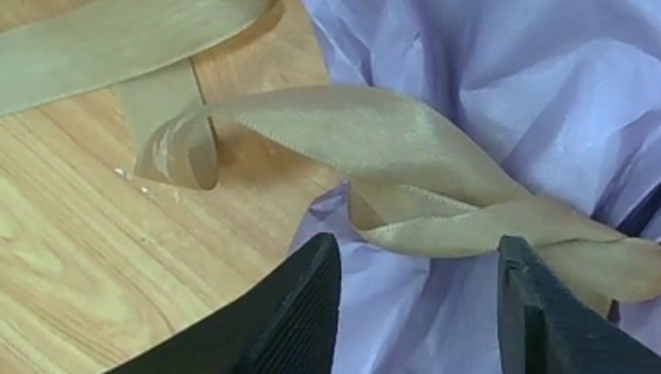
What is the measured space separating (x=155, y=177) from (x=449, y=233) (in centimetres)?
11.8

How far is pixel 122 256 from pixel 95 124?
4.3 centimetres

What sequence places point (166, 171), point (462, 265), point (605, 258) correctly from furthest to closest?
point (166, 171) > point (462, 265) > point (605, 258)

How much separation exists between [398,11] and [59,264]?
14.3cm

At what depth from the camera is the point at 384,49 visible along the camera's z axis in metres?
0.185

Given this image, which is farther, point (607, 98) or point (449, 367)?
point (449, 367)

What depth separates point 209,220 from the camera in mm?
250

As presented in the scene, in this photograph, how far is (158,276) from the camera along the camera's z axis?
0.831 ft

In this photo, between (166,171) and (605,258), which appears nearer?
(605,258)

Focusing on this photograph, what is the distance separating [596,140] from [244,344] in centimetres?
10.6

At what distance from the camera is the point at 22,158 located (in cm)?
26.4

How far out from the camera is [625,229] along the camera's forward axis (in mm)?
177

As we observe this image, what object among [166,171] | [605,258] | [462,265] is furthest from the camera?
[166,171]

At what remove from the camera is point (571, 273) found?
166 mm

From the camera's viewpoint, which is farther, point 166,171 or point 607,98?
point 166,171

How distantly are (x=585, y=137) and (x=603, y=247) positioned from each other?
2.5cm

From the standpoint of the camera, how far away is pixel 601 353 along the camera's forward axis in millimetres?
86

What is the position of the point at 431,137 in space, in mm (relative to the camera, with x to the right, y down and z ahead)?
(22, -11, 167)

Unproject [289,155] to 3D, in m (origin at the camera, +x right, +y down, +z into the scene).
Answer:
(-0.011, -0.010, 0.244)

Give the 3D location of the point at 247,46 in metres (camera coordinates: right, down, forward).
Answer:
(-0.025, -0.044, 0.248)

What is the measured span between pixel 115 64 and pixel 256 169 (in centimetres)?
5.6

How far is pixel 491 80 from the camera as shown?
0.601ft

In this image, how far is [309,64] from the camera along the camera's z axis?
24.3 centimetres
